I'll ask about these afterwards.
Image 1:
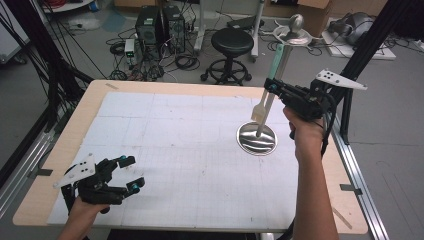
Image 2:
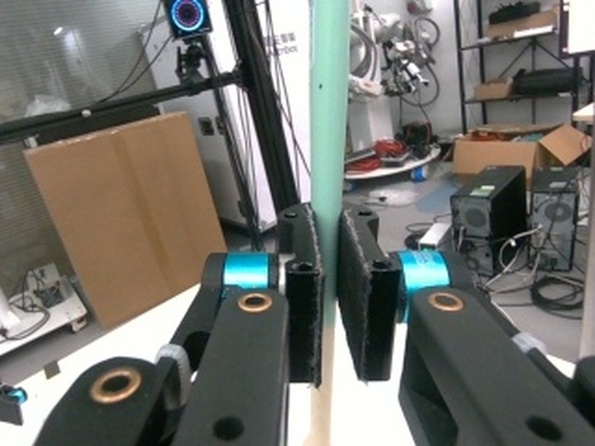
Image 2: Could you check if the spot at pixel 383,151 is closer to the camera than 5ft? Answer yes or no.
no
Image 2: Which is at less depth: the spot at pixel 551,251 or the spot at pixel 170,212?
The spot at pixel 551,251 is in front.
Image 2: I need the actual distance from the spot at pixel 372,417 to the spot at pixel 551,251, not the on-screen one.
Close to 5.1ft.
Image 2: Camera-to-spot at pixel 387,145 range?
That's 10.3ft.
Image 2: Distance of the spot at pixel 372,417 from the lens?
I'd estimate 1.4ft.
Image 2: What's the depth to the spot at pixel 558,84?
I'd say 8.2ft.
